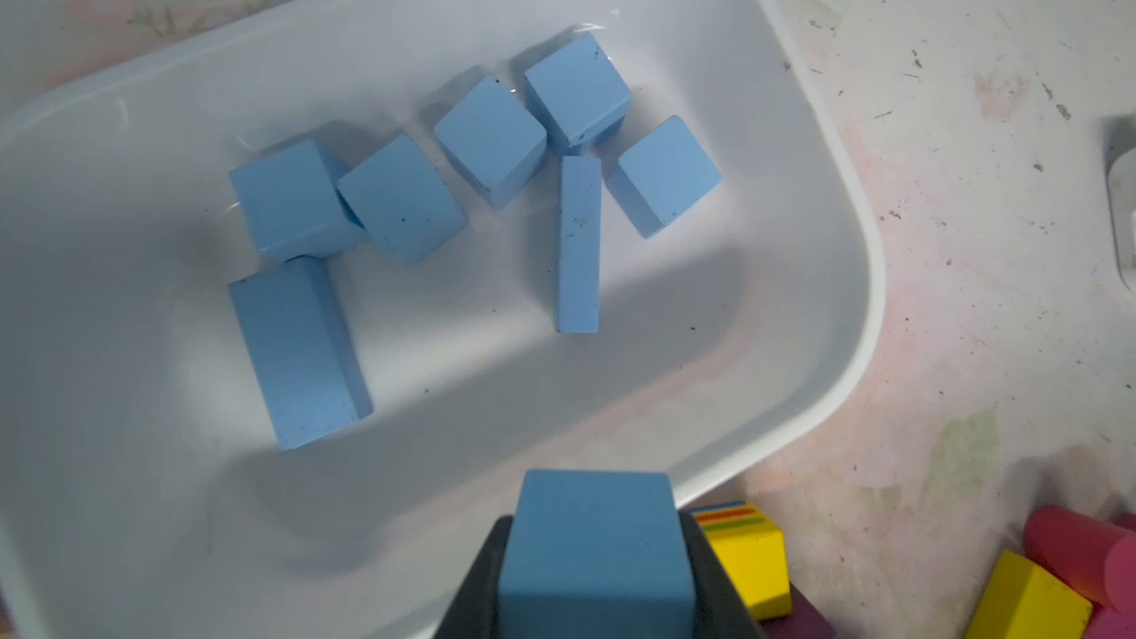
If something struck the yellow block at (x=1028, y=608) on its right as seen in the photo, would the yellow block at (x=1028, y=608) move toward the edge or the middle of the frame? the middle
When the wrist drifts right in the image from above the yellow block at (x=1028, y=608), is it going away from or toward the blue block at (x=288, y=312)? away from
